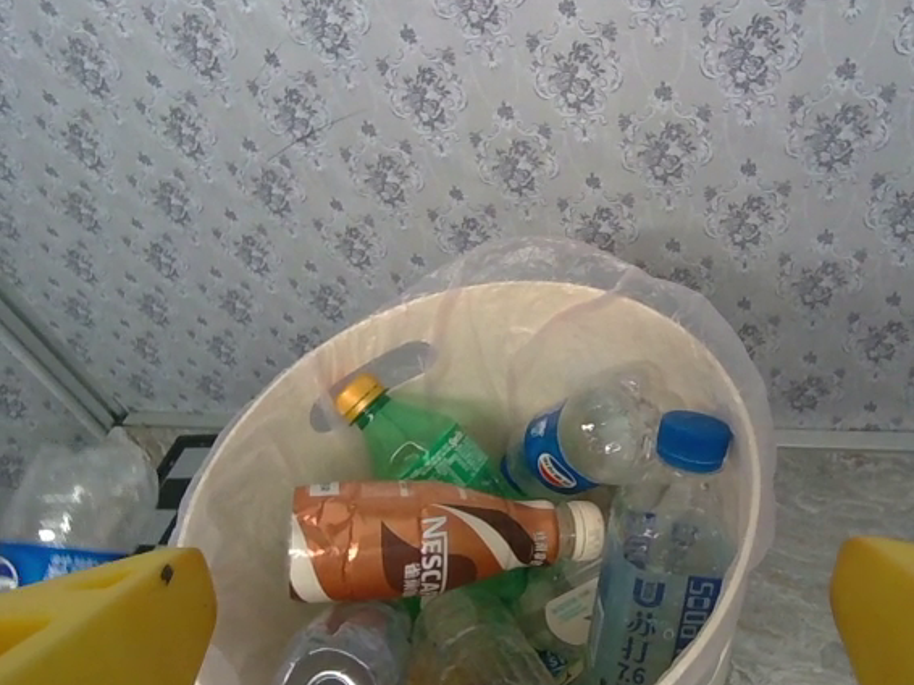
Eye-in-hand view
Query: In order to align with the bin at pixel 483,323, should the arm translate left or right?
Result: left
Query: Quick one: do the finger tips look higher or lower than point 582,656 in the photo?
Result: higher
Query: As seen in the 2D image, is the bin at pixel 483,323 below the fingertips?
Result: no
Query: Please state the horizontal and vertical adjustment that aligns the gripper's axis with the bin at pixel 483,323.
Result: left 20 mm, down 88 mm
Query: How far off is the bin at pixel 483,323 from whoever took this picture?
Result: roughly 390 mm
